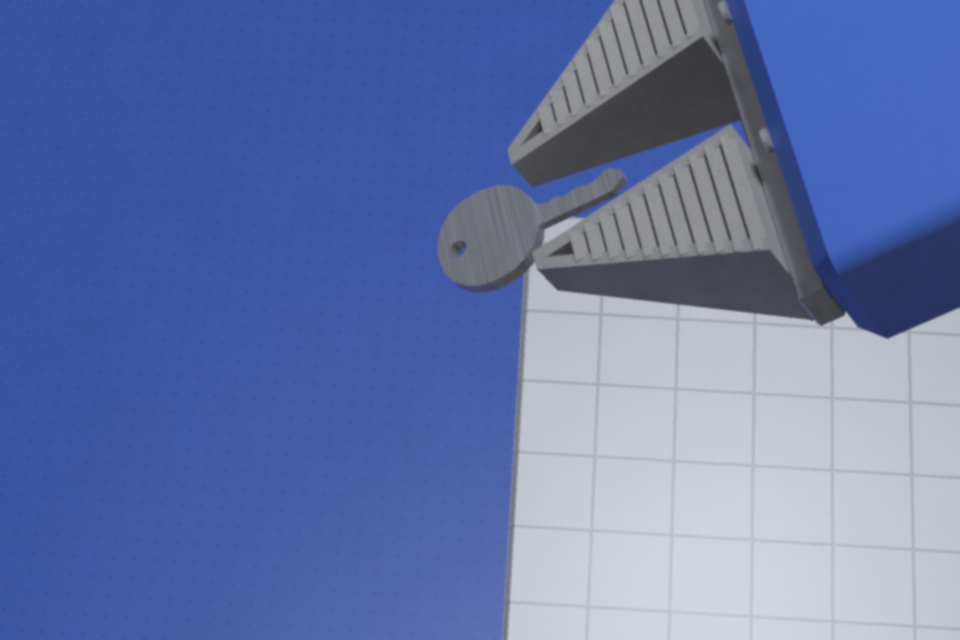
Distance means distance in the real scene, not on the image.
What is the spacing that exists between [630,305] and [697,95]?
0.35 metres

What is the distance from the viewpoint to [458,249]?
499mm

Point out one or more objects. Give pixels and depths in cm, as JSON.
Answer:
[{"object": "key", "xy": [509, 230], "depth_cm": 49.1}]

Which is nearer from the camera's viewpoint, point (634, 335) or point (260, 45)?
point (634, 335)

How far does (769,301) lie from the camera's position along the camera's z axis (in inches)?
18.23

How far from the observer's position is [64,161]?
1.65 metres

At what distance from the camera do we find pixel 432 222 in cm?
163.4

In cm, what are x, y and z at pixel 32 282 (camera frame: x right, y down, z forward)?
(-30.6, -2.6, 161.3)

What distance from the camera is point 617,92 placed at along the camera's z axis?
482mm

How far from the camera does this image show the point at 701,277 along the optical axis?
46.1 cm

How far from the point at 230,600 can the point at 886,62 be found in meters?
1.12

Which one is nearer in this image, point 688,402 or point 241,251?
point 688,402

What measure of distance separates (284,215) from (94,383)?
17.7 centimetres

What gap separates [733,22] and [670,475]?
0.35m

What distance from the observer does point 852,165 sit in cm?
43.9

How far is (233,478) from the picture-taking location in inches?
61.04

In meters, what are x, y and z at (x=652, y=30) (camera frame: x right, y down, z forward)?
(0.035, -0.059, 0.482)

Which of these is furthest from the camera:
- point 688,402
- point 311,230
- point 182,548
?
point 311,230
